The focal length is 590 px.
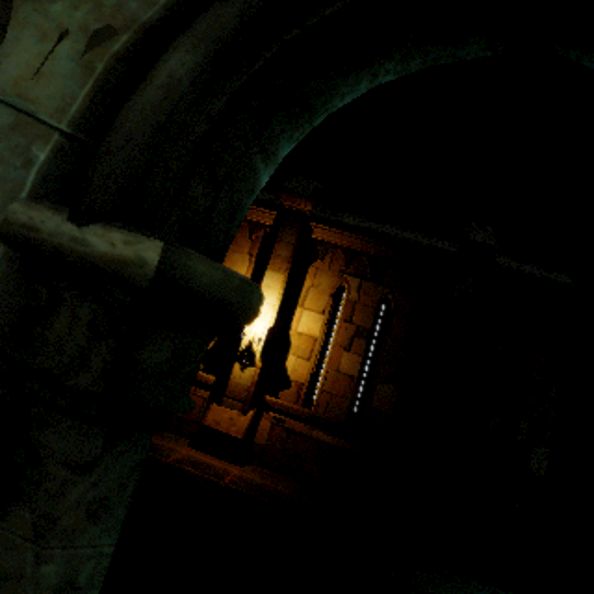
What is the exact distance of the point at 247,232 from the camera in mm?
12968

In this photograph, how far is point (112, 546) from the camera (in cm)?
78

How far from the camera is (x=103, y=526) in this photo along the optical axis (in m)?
0.76

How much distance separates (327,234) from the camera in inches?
499

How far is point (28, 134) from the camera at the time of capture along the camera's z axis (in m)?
0.70

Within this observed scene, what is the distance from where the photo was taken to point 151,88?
673 millimetres

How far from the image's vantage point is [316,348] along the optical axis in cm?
1255

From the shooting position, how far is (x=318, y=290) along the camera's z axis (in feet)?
41.7
